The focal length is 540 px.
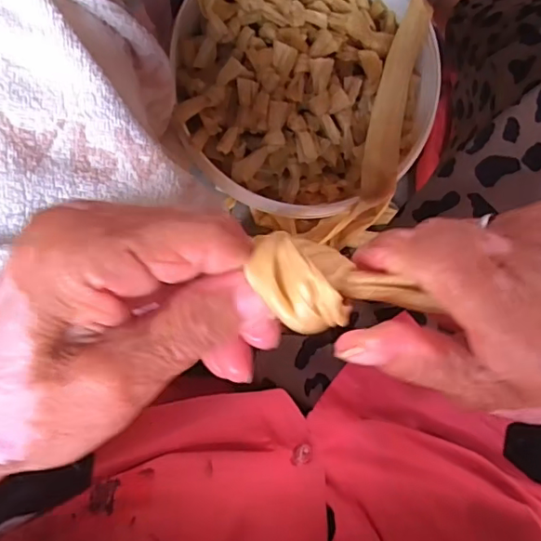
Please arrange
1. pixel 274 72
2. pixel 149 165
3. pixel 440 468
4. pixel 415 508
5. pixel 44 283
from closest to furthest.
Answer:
pixel 44 283 < pixel 415 508 < pixel 440 468 < pixel 149 165 < pixel 274 72

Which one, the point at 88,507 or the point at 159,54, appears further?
the point at 159,54

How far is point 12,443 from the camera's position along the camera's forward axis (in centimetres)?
15.6

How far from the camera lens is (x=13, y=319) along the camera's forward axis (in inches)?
5.91

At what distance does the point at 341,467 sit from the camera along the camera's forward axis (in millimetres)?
262

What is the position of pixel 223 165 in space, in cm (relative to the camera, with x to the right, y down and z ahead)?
(-4.6, -10.5, 54.2)

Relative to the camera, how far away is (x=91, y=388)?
0.489 feet

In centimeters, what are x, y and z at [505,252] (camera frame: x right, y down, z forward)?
(7.3, -0.6, 16.2)

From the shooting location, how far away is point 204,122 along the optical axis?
0.497 m

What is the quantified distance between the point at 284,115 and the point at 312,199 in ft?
0.279

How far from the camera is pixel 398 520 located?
24.7 cm

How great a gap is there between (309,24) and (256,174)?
160mm

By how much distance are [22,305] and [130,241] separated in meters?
0.032

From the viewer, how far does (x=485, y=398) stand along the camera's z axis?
0.581 feet

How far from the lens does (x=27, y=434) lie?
15.4cm

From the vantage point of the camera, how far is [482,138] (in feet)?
1.144

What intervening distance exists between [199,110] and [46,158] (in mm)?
209

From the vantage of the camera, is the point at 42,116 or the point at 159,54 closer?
the point at 42,116

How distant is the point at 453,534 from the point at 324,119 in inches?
15.10

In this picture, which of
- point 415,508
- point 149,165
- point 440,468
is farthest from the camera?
point 149,165

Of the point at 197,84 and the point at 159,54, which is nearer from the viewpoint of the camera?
the point at 159,54

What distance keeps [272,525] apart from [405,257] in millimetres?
134

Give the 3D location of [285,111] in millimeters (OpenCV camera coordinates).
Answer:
(15, -152, 508)
